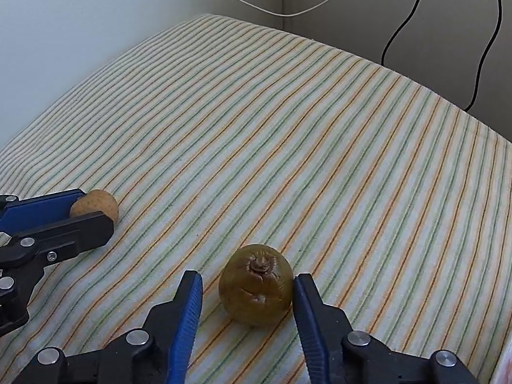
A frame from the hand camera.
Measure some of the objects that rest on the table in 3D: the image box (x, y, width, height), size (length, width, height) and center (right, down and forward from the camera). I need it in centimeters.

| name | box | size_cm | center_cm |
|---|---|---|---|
| brown round fruit | [219, 245, 74, 82] | [3.0, 2.8, 2.4] | [0.1, 4.0, 11.9] |

